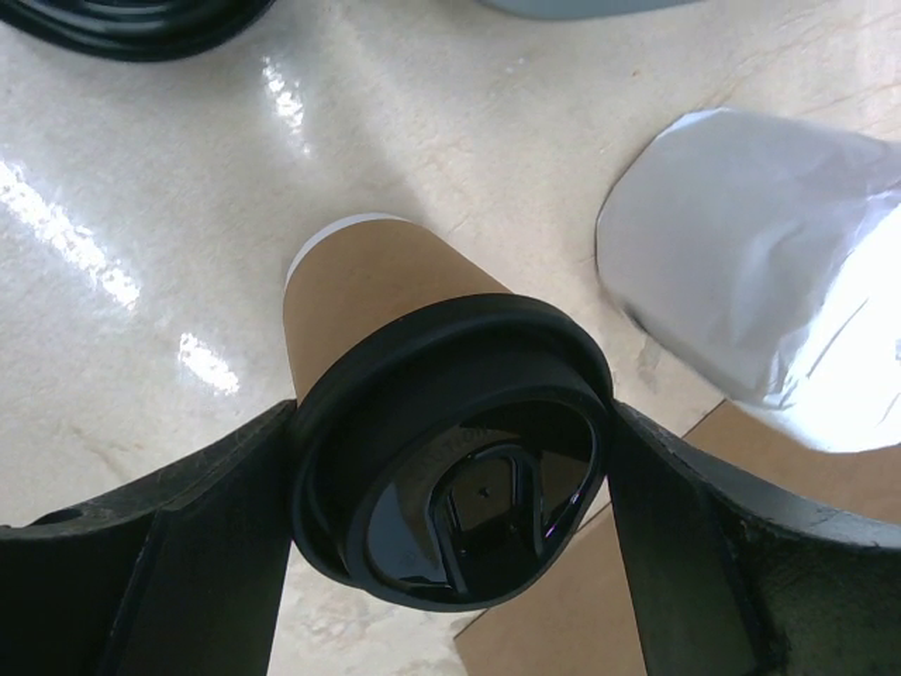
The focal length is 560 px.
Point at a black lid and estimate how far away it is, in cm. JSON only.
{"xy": [452, 472], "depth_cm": 11.2}
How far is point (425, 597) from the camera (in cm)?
12.6
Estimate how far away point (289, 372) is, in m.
0.217
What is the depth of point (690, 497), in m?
0.087
